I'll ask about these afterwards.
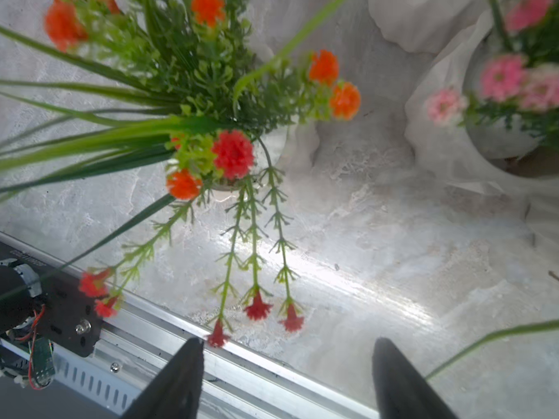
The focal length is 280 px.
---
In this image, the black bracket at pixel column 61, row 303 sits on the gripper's left.
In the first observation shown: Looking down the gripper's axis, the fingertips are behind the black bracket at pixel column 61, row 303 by 150 mm.
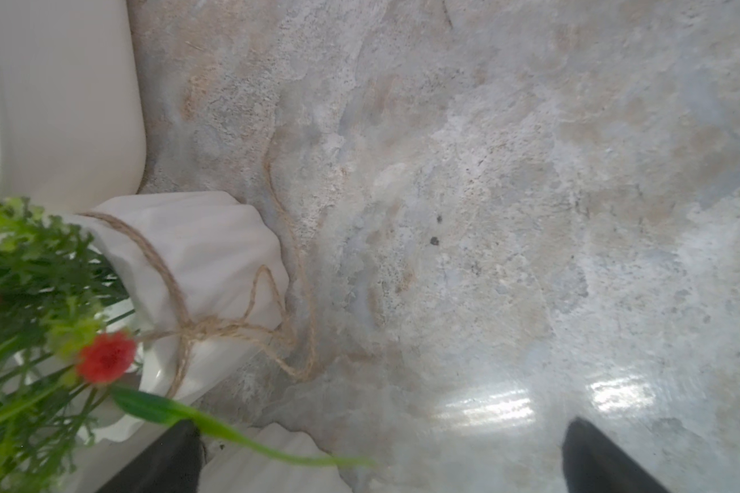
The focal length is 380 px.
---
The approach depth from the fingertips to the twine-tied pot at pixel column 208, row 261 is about 79 mm.
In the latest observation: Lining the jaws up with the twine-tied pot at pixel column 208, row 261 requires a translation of 79 mm to the left and 0 mm up.
